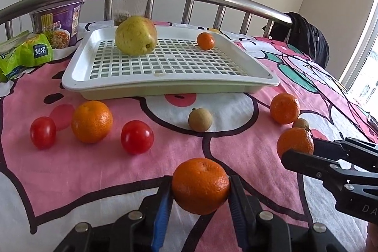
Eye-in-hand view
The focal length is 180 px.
Distance of the small tangerine located at (205, 41) from the lens? Measure in cm. Roughly is fine. Say it as you would aloud.
thirty-three centimetres
Which one's further back, the orange located at (92, 121) or the smooth mandarin located at (201, 185)?
the orange
Test: the brown longan located at (199, 120) width greater than 6.1 centimetres? Answer yes or no.
no
